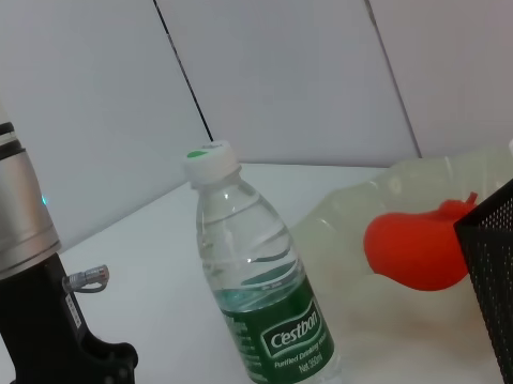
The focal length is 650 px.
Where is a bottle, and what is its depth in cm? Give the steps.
Location: (261, 308)
Endpoints: (214, 297), (301, 261)
Size in pixels = sqrt((301 - 214)^2 + (297 - 261)^2) = 94 px
True size: about 5.8 cm
Distance from the camera = focal length * true size / size in pixels = 650 * 5.8 / 94 = 40.1 cm
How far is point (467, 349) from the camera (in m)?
0.407
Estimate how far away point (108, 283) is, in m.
0.755
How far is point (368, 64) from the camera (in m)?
0.725
